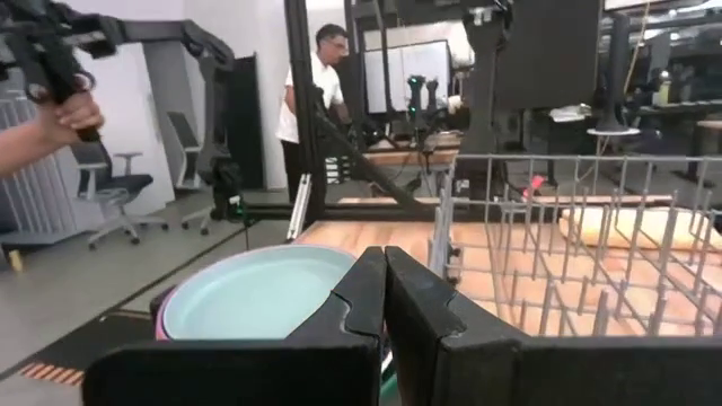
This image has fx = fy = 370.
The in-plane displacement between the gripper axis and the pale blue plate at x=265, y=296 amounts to 4.1 inches to the left and 6.6 inches down.
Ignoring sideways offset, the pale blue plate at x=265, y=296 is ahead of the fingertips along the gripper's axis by 8.6 inches.
